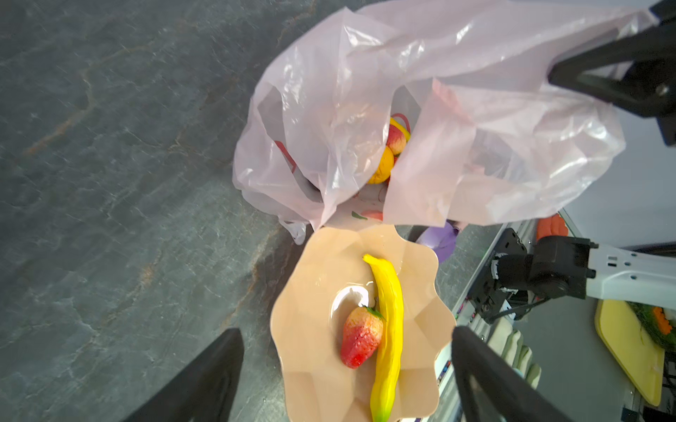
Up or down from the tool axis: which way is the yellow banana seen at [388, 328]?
down

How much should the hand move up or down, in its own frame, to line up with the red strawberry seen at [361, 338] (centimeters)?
17.7 centimetres down

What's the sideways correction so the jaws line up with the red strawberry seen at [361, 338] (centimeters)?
2.6 centimetres to the right

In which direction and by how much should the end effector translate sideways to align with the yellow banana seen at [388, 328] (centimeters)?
6.2 centimetres to the right

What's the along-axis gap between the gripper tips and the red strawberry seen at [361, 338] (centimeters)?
13.0 centimetres

